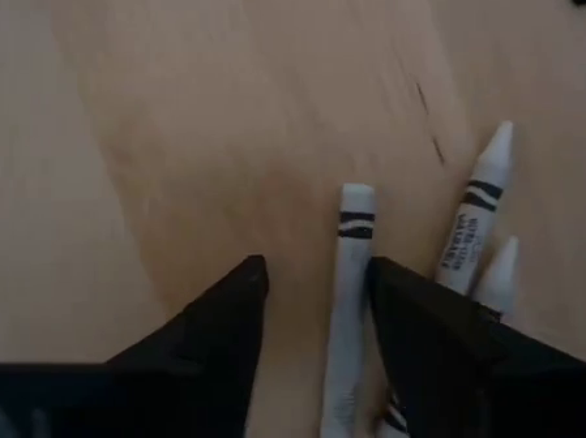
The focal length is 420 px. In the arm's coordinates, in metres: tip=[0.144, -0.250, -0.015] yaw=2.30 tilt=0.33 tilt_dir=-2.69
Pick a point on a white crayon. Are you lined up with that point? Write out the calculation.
White crayon: at (484, 189)
Spot straight below the gripper: (321, 279)
Offset right in the image ≈ 0.043 m
Offset up in the image ≈ 0.023 m
Image right, in the arm's axes = (cos(yaw), sin(yaw)) = (cos(2.30), sin(2.30)) = (-0.666, 0.746)
Image up, in the arm's axes = (-sin(yaw), cos(yaw)) = (-0.746, -0.666)
Move = offset right * image right + offset up * image up = 0.043 * (-0.666, 0.746) + 0.023 * (-0.746, -0.666) = (-0.046, 0.017) m
Target = tip + move = (0.144, -0.250) + (-0.046, 0.017) = (0.098, -0.233) m
Distance to move = sqrt((-0.046)^2 + 0.017^2) = 0.049 m
Lined up (within 0.02 m)? 0.049 >= 0.02, so no
